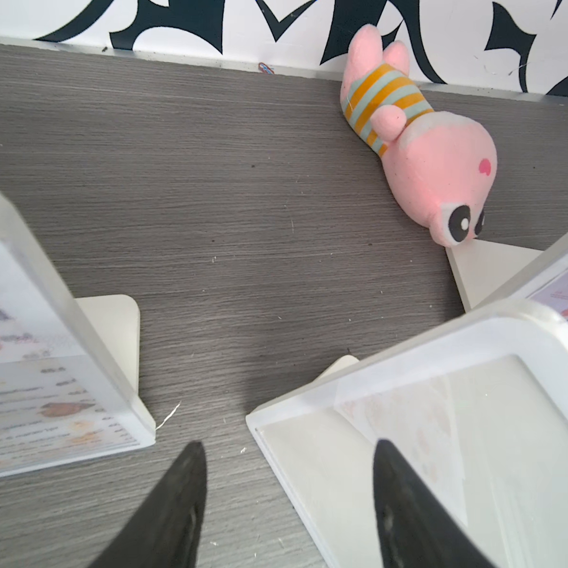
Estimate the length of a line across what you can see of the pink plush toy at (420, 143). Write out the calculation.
Real size ≈ 18.5 cm
Edge pixels: (346, 66), (483, 210)
Size in pixels = sqrt((483 - 346)^2 + (210 - 66)^2) = 199 px
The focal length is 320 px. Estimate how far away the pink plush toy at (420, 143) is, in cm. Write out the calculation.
Depth = focal length * real size / size in pixels = 320 * 18.5 / 199 = 29.7 cm
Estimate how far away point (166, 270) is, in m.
0.27
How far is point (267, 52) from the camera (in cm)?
39.0
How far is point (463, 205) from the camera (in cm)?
28.4
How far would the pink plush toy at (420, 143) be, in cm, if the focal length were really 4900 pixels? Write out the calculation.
Depth = focal length * real size / size in pixels = 4900 * 18.5 / 199 = 455.5 cm
